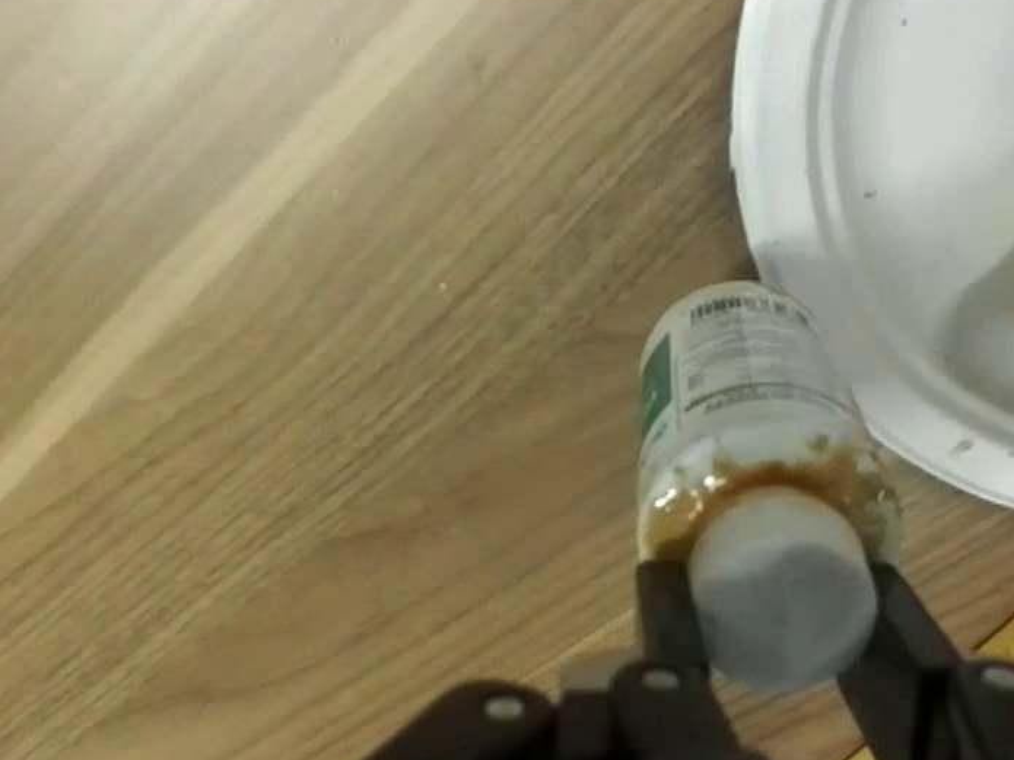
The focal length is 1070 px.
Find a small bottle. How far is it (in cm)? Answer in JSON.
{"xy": [763, 476], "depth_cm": 16.6}
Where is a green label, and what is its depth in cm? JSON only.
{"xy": [660, 369], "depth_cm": 21.2}
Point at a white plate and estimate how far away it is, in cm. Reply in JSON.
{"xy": [931, 99], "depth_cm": 24.2}
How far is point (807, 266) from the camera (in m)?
0.248
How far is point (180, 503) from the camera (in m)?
0.324
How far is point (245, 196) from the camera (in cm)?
27.1
